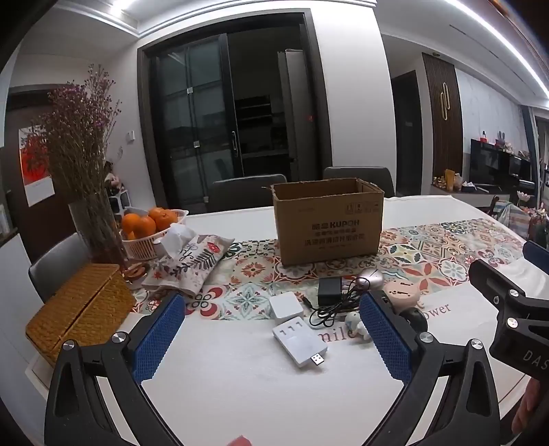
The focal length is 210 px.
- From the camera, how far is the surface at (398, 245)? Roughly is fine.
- 0.47 m.
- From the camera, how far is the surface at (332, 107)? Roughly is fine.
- 1.35 m.
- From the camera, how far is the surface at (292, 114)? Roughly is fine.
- 1.59 m.
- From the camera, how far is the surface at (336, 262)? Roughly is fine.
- 0.45 m.
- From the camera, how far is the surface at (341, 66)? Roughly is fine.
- 1.18 m.
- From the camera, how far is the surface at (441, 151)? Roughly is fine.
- 2.02 m.
